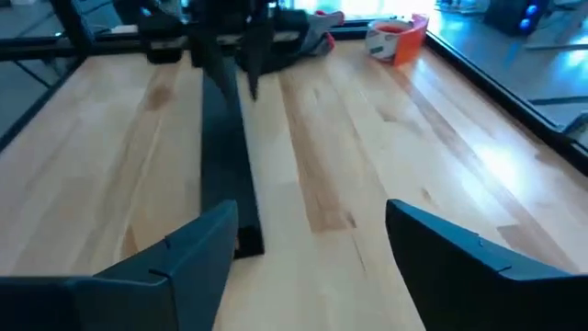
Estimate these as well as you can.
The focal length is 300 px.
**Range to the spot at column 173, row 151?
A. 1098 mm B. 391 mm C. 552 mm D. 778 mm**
B

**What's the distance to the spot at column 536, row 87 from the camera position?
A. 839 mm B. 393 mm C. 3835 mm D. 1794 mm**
D

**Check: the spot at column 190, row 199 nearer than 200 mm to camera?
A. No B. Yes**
A

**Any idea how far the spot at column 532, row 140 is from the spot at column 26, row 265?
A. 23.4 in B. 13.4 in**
A

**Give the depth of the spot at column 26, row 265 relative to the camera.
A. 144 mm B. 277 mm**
B

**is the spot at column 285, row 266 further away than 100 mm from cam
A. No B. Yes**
B

